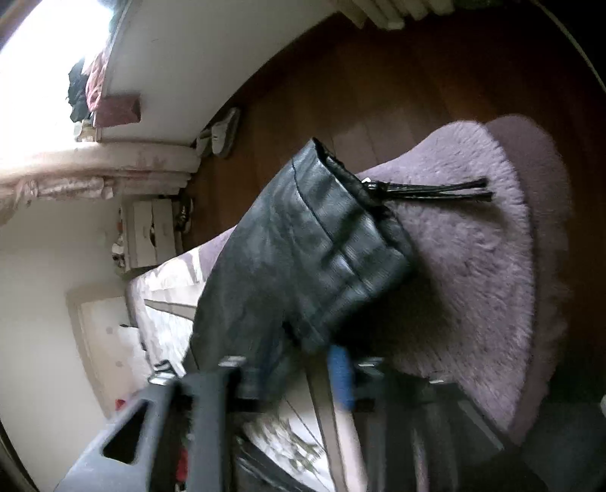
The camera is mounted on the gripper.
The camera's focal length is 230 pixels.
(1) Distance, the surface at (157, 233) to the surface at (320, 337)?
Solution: 1480 millimetres
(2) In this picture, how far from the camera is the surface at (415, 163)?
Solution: 94 millimetres
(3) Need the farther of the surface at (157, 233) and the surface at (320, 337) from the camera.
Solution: The surface at (157, 233)
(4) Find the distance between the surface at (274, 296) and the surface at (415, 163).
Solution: 96 millimetres
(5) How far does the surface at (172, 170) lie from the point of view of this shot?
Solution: 1291 millimetres
